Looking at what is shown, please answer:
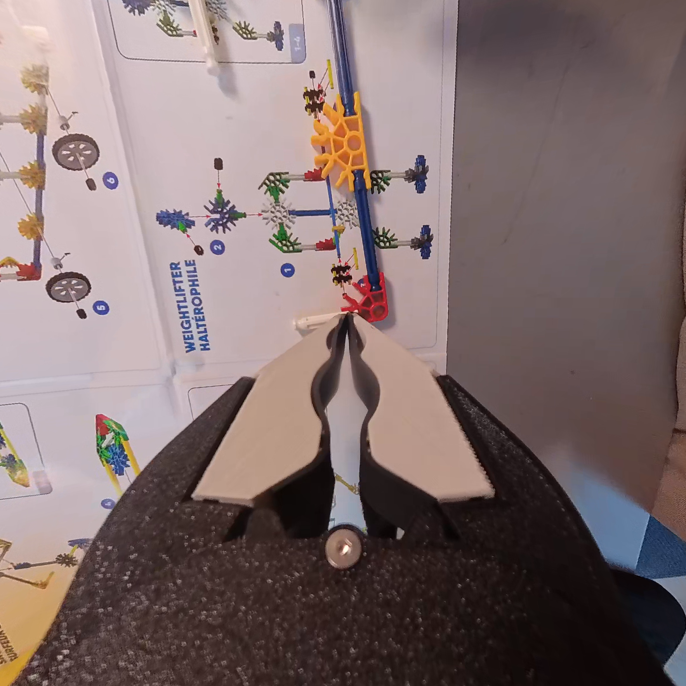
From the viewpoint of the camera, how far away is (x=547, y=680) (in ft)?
0.12

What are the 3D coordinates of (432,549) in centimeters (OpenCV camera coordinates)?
(1.5, 3.5, 5.1)

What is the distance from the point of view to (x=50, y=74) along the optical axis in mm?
132

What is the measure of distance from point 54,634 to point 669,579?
1.96m

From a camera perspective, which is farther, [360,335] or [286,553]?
[360,335]

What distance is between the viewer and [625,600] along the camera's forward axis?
207 mm

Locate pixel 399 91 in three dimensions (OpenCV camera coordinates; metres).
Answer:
(0.026, -0.112, 0.143)

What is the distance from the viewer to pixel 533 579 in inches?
1.85

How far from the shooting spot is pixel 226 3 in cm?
13.1

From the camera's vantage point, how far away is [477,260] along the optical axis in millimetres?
163

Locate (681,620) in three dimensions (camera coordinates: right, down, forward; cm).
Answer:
(25.1, 20.6, 21.7)

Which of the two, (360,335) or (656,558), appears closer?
(360,335)

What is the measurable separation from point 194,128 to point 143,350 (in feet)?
0.34

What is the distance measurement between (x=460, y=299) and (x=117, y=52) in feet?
0.60

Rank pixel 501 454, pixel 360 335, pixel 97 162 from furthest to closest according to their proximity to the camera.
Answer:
pixel 97 162 > pixel 360 335 > pixel 501 454

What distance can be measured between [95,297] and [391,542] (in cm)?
16.7

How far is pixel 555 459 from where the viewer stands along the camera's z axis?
0.19 meters

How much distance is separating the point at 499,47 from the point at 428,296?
0.373 ft

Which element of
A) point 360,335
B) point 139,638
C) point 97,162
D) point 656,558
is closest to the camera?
point 139,638

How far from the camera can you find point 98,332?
6.08 inches

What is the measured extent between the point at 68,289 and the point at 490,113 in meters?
0.21

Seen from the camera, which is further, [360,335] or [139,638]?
[360,335]

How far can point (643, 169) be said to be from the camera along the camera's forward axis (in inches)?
6.25
